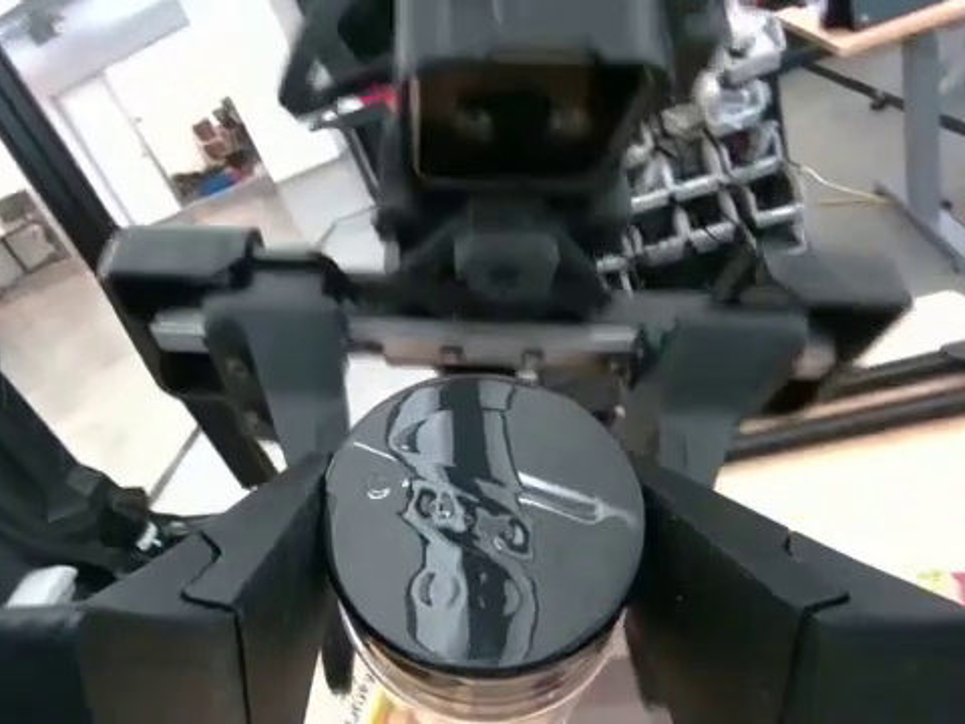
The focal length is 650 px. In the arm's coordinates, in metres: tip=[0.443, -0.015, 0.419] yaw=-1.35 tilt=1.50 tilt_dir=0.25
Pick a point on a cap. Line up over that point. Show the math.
Cap: pixel (485, 511)
Spot straight below the gripper: (468, 477)
Gap right in the image ~ 0.003 m
Gap up in the image ~ -0.021 m
Image right, in the arm's axes = (cos(yaw), sin(yaw)) = (cos(-1.35), sin(-1.35)) = (0.219, -0.976)
Image up, in the arm's axes = (-sin(yaw), cos(yaw)) = (0.976, 0.219)
Move = gap right * image right + gap up * image up = 0.003 * (0.219, -0.976) + (-0.021) * (0.976, 0.219) = (-0.020, -0.008) m
Goal = tip + move = (0.443, -0.015) + (-0.020, -0.008) = (0.423, -0.023) m
Distance to move = sqrt((-0.020)**2 + (-0.008)**2) = 0.022 m
Already lined up (within 0.02 m)? 0.022 >= 0.02, so no
